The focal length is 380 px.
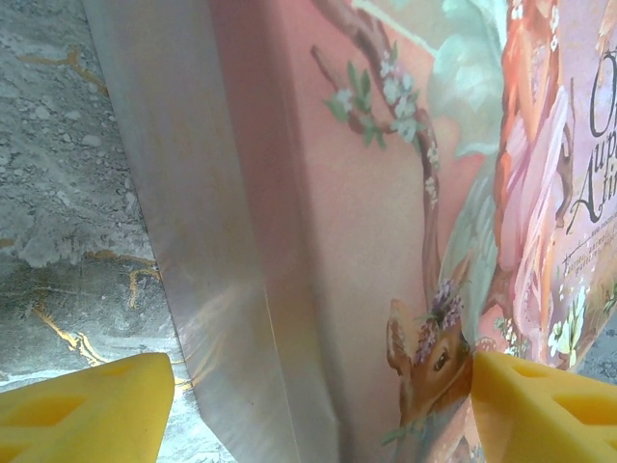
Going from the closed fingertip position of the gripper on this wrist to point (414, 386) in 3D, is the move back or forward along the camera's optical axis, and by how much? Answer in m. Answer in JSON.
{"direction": "back", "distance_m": 0.021}

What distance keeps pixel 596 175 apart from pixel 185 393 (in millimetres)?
162

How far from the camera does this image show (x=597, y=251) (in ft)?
0.473

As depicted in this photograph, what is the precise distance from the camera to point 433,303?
7.1 centimetres

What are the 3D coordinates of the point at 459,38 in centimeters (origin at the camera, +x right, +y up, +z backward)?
(2.4, 3.2, -6.3)

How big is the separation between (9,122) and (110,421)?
0.076 m

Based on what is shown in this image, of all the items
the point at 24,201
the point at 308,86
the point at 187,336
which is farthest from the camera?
the point at 187,336

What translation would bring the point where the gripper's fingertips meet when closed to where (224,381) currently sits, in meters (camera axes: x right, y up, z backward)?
(-0.026, -0.006, -0.011)

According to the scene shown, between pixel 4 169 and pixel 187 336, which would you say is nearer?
pixel 4 169

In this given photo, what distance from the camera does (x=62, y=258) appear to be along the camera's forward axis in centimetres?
10.4

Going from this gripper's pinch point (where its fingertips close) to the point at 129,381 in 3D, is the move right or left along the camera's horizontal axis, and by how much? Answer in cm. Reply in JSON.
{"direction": "left", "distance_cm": 3.8}

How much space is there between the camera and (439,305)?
7.3 centimetres

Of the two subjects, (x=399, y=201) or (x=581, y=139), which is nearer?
(x=399, y=201)

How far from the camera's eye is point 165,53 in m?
0.066

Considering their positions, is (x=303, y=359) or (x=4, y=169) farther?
(x=4, y=169)

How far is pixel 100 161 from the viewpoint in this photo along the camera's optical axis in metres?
0.107

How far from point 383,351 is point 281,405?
1.07 inches

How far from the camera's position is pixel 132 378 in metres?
0.076

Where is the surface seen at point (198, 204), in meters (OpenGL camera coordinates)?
(-0.023, 0.006, -0.077)

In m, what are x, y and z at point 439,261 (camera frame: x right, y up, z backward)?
(0.023, -0.006, -0.070)

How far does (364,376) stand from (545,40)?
0.269 ft

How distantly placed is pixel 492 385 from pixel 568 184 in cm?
6.5

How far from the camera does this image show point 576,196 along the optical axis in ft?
0.379

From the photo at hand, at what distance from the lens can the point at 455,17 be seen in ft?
0.203

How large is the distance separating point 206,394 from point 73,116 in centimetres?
9.2

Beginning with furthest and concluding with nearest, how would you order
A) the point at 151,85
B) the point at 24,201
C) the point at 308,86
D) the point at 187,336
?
the point at 187,336, the point at 24,201, the point at 151,85, the point at 308,86

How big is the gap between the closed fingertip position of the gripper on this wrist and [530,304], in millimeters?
64
